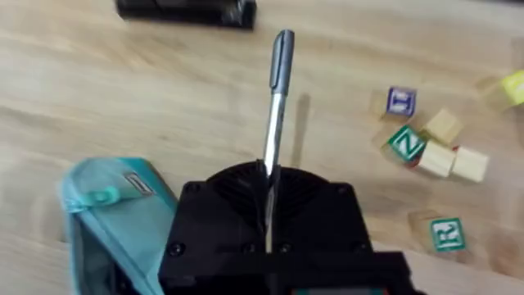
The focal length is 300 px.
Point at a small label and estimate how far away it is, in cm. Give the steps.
Location: (132, 176)
Edges: (128, 173), (150, 195)
Size in the image = sqrt((150 - 128)**2 + (195 - 173)**2) = 31 px
Physical size ~ 3.3 cm
Depth = focal length * physical size / size in the image = 300 * 3.3 / 31 = 31.9 cm
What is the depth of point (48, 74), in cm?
39.1
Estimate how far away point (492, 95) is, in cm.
33.8
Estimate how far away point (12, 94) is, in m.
0.389
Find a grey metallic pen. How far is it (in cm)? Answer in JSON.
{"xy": [284, 41], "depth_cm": 19.4}
